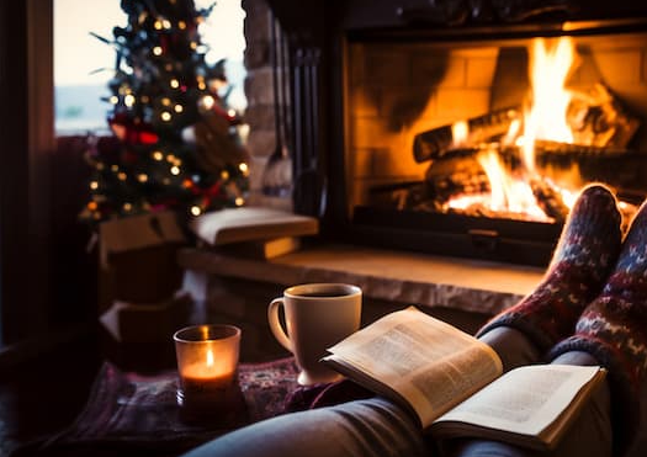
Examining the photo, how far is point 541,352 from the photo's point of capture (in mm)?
1151

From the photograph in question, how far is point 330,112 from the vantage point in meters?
2.02

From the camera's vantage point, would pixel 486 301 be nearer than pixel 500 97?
Yes

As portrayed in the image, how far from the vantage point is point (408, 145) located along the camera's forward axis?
2.03 metres

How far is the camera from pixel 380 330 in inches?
39.7

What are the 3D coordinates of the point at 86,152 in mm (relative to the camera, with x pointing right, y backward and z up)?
(-689, -2360, 223)

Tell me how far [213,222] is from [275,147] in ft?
0.97

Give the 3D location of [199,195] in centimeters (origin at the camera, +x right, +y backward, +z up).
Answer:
(-36, -237, 10)

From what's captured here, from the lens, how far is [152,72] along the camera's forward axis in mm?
2379

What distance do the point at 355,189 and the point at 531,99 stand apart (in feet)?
1.60

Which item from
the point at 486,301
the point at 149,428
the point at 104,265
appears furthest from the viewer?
the point at 104,265

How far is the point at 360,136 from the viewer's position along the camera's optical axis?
6.72ft

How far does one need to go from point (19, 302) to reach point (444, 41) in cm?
133

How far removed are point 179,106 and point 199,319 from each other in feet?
2.09

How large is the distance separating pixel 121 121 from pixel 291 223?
695mm

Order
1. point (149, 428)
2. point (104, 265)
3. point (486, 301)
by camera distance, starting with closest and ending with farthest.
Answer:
point (149, 428)
point (486, 301)
point (104, 265)

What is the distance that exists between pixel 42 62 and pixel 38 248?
512mm

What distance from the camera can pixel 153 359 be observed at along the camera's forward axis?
7.12ft

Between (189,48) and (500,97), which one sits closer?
(500,97)

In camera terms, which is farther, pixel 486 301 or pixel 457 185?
pixel 457 185

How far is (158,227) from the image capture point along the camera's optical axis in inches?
89.3

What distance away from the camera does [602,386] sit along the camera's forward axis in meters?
0.97

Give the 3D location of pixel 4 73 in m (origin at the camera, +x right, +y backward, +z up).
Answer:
(-0.84, -2.12, 0.41)
